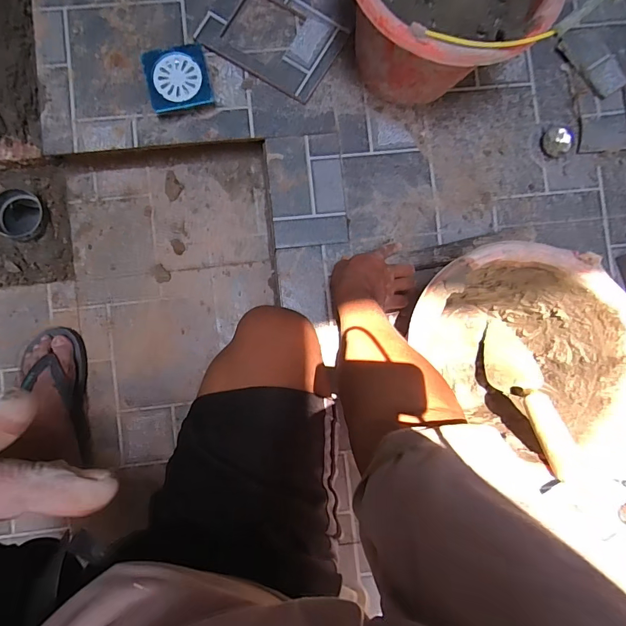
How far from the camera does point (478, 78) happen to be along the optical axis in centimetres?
73.2

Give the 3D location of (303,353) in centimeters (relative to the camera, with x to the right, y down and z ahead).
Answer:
(-1.5, 5.4, 51.1)

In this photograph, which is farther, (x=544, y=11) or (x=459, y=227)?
(x=459, y=227)

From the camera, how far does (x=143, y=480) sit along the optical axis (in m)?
0.67

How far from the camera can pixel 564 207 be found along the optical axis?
0.74 m

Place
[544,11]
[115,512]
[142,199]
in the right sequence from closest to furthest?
1. [544,11]
2. [115,512]
3. [142,199]

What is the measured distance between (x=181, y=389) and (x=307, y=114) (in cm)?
54.4

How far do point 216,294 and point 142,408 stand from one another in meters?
0.25

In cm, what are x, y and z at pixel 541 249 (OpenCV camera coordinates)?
(27.8, -7.6, 51.5)

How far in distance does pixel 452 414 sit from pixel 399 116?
574 mm

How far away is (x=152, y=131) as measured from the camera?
65.9cm

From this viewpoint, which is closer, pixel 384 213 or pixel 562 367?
pixel 562 367

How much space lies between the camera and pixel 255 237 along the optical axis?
748 mm

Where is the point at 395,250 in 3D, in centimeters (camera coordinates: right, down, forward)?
(13.4, -10.3, 68.0)

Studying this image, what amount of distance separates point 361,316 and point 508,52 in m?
0.38

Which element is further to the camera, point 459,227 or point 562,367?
point 459,227

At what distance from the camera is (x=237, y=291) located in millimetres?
735

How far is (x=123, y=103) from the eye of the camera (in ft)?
2.16

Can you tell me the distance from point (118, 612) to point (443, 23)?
0.76m

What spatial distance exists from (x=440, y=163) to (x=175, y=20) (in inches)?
20.84

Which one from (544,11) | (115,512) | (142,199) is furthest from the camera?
(142,199)

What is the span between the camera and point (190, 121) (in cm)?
67.1

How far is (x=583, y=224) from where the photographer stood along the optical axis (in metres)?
0.74
